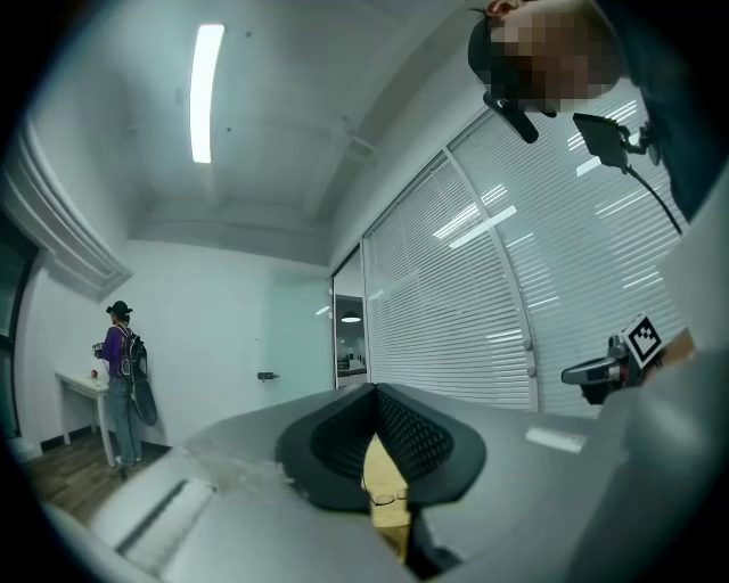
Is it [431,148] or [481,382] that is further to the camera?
[431,148]

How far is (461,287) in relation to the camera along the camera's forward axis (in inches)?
30.18

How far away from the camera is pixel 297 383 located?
1728 millimetres

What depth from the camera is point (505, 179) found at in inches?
22.48

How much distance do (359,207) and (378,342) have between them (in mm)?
1418

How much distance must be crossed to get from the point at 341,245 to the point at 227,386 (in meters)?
2.086

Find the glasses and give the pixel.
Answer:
[387, 498]

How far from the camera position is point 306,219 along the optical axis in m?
2.514

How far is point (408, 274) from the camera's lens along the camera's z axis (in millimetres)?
1106

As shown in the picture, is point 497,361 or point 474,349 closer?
point 497,361

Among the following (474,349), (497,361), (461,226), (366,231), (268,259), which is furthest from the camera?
(268,259)

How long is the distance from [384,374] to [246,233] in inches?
94.50

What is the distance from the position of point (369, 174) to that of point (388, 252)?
3.487 feet

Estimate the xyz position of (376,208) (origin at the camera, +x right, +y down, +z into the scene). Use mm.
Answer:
(67, -764, 1458)

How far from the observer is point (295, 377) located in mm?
1737

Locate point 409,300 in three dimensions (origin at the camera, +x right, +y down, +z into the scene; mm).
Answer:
(257, 42, 1072)

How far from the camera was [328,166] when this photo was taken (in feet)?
5.739

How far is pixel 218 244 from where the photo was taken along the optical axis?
5.745 feet
